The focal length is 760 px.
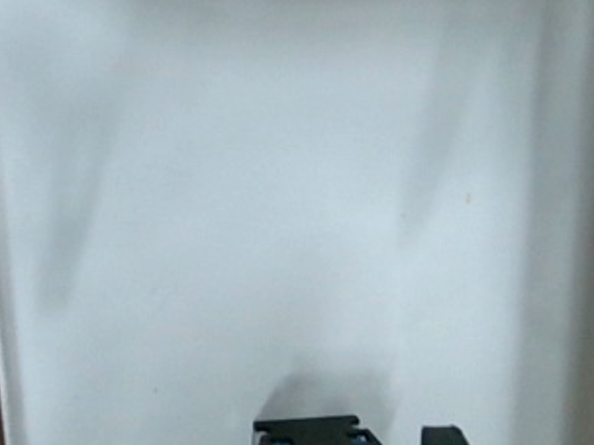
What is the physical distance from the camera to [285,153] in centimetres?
20.8

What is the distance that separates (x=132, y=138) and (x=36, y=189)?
0.090ft

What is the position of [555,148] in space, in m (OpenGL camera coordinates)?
(0.077, 0.023, -0.232)

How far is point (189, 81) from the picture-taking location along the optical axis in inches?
7.65

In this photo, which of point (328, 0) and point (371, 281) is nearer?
point (328, 0)

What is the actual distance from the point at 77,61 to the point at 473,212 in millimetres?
122

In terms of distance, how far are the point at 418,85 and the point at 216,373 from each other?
10.0 centimetres

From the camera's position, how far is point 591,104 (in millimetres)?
231

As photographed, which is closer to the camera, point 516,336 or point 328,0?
point 328,0

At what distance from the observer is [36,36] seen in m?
0.179

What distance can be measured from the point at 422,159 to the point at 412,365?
63 millimetres

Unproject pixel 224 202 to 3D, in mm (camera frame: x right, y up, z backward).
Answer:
(-20, 6, -206)

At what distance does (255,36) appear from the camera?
0.647 feet

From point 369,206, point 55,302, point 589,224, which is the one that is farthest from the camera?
point 589,224

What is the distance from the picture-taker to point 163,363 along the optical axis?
0.696 feet

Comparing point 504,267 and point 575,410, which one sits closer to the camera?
point 504,267

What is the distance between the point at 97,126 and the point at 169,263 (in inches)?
1.66

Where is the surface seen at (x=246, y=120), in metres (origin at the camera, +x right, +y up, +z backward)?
(-0.014, 0.028, -0.202)

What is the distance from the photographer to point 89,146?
19.0cm

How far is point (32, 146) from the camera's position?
0.186 metres

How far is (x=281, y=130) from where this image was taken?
206 millimetres

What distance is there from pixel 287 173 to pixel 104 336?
0.218 ft

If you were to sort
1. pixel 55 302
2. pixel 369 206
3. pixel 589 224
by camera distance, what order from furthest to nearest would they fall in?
pixel 589 224 > pixel 369 206 > pixel 55 302
